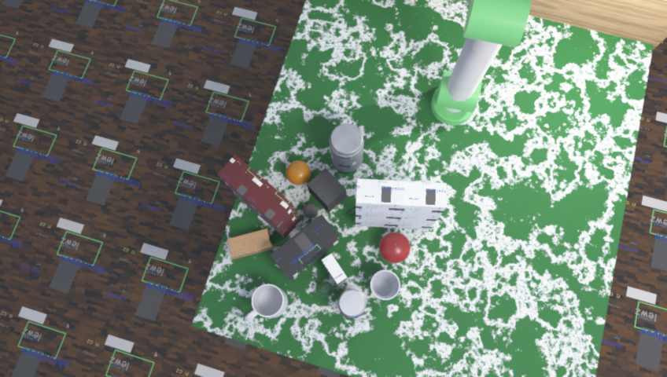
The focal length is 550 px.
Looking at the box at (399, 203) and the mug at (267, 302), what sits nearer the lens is the box.
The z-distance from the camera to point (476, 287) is 4.5 ft.
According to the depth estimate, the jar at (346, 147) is 4.4 ft from the camera.
